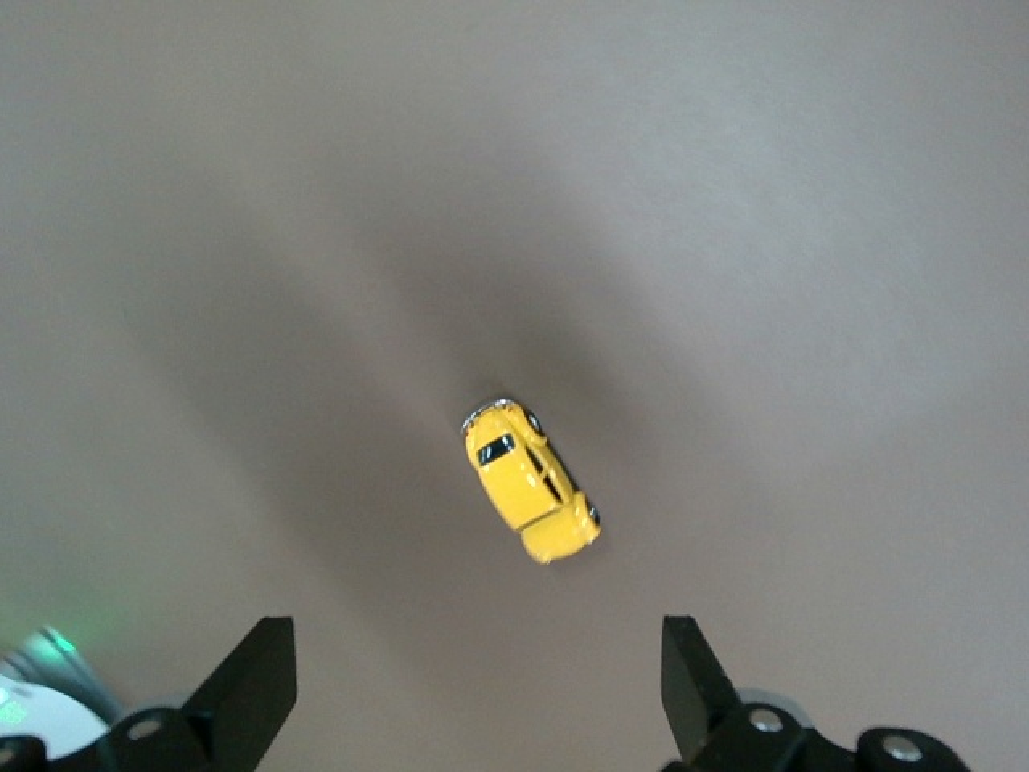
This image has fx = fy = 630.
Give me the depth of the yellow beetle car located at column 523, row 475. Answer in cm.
36.3 centimeters
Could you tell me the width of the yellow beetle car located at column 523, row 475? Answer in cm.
4.8 centimeters
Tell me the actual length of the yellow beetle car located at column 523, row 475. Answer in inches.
4.2 inches
